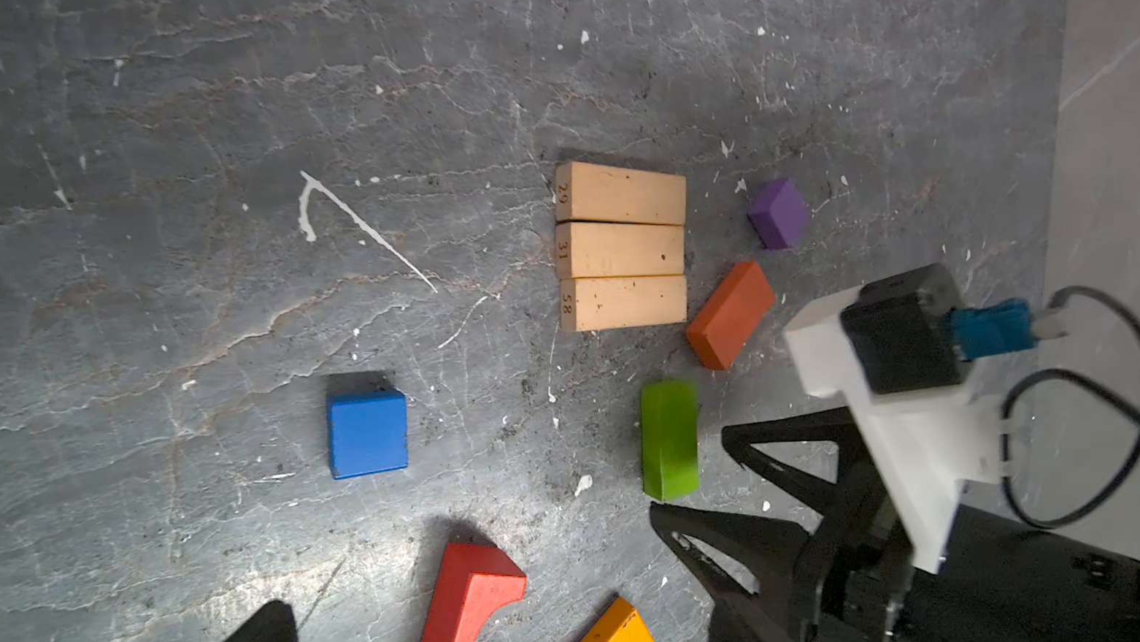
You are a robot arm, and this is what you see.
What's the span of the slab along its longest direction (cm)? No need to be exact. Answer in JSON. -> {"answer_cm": 7}
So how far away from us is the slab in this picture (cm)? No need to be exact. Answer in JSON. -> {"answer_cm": 29}
